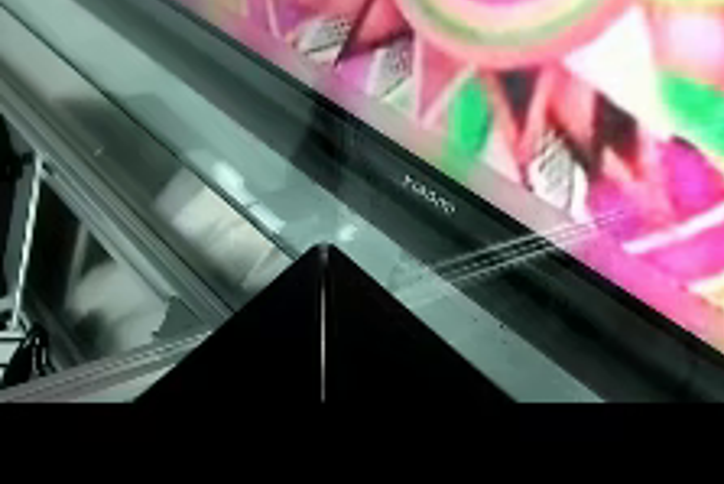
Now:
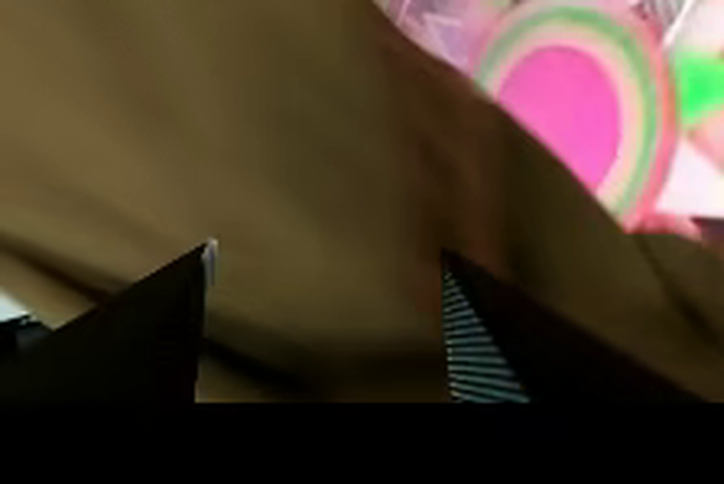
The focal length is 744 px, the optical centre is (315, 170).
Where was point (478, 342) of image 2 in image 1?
on the gripper
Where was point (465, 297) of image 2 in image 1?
on the gripper
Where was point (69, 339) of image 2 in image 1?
on the gripper
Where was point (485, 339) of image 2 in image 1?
on the gripper
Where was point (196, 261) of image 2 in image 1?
on the gripper
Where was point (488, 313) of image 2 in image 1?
on the gripper
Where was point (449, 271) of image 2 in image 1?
on the gripper
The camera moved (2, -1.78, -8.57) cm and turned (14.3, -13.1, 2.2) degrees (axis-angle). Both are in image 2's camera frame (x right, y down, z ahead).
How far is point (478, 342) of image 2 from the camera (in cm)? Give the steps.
Same point in image 1: it moves with the camera, so can't triangulate
Depth by eye: about 16.4 cm
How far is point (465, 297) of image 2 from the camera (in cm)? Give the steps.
Same point in image 1: it moves with the camera, so can't triangulate
Depth by eye: about 17.1 cm
